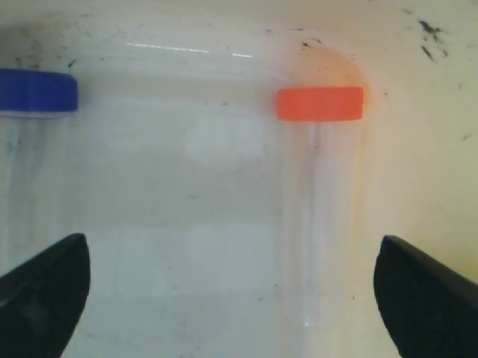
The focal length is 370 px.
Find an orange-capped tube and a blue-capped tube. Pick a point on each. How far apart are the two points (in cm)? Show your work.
Orange-capped tube: pixel (319, 102), depth: about 15.2 cm
Blue-capped tube: pixel (37, 92), depth: about 13.3 cm
Difference in the image plane: about 10.5 cm
Depth difference = 15.2 - 13.3 = 1.9 cm
Total distance = sqrt(difference in the image plane^2 + depth difference^2) = sqrt(10.5^2 + 1.9^2) = 10.7 cm
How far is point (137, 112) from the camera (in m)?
0.156
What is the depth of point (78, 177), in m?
0.155
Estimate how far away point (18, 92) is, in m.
0.130
